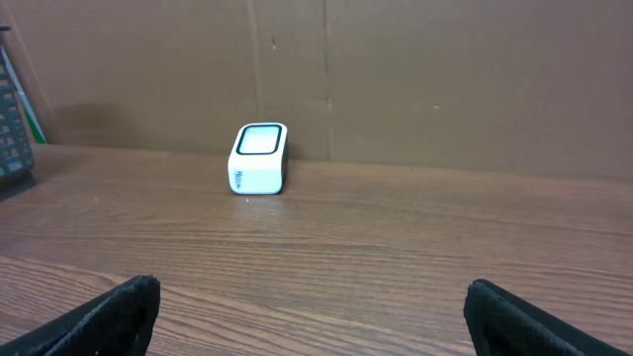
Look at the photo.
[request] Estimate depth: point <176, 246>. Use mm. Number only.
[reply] 420
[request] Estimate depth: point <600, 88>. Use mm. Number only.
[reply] 473
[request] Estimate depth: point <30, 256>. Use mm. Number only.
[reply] 417
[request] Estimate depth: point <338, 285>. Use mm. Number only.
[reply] 345
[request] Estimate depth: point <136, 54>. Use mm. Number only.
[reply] 683
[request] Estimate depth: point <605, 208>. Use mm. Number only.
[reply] 449
